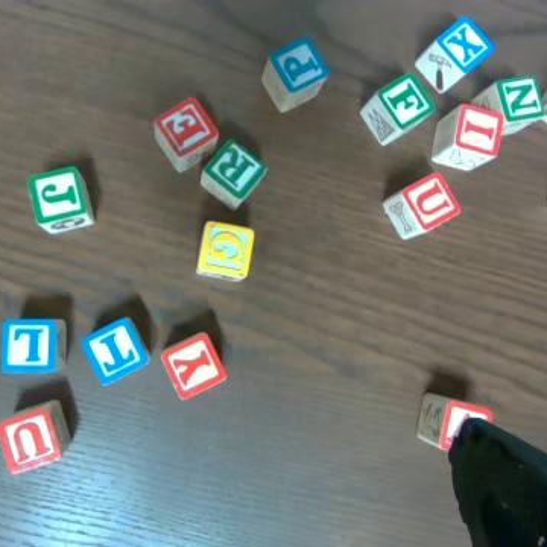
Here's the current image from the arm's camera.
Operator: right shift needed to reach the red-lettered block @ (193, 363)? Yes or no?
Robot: no
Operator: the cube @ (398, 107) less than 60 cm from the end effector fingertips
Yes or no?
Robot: yes
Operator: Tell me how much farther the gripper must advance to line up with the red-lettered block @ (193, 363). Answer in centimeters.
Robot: 16.3 cm more.
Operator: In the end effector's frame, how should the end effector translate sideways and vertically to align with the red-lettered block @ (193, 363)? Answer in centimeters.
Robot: The gripper should go 1.0 cm to the left and 10.1 cm down.
